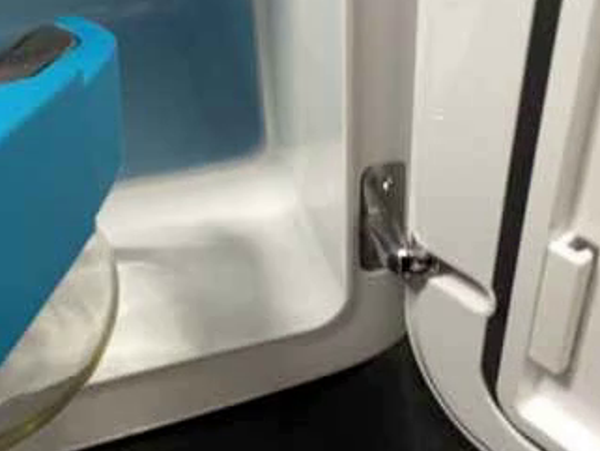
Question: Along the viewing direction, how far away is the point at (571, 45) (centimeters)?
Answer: It's 13.9 centimeters away.

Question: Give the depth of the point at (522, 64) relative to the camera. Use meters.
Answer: 0.150 meters.

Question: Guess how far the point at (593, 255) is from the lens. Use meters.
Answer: It's roughly 0.164 meters from the lens.

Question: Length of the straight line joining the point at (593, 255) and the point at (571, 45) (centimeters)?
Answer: Somewhere around 4.6 centimeters.

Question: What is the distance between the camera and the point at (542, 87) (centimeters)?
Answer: I'd estimate 14.8 centimeters.

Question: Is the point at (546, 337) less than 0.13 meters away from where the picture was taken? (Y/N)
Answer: N

